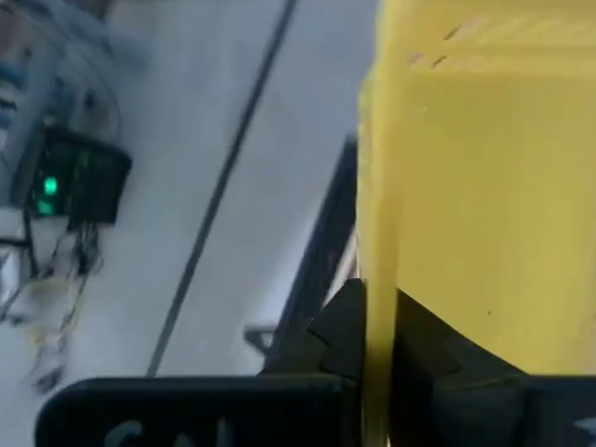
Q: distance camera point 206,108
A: ~7.2 ft.
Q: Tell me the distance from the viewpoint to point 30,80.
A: ~8.1 ft.
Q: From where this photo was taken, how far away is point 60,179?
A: ~7.7 ft.
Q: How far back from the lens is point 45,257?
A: ~9.6 ft.
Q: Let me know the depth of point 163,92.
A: ~8.1 ft.
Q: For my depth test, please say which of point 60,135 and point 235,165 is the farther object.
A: Point 60,135.
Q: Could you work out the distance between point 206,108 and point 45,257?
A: ~5.5 ft.
